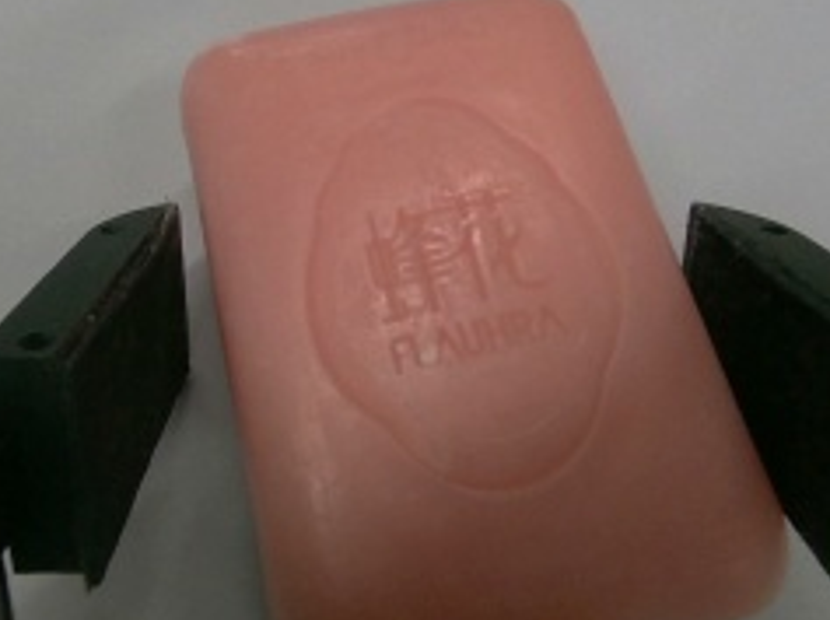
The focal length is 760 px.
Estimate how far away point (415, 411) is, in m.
0.076
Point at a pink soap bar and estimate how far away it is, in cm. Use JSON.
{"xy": [506, 478], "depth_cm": 7.4}
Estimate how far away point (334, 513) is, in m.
0.073
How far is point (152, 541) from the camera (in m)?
0.096
